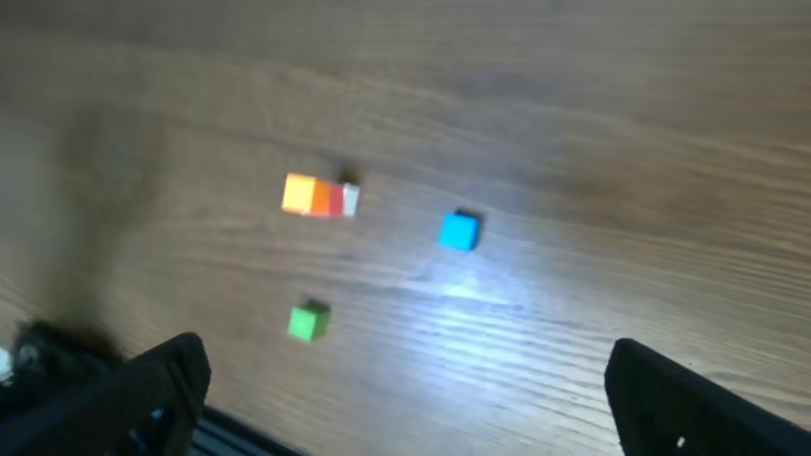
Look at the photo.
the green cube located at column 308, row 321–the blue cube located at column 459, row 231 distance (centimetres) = 16
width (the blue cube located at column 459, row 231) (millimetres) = 28
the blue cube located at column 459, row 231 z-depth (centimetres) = 33
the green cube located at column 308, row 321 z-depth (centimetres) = 38
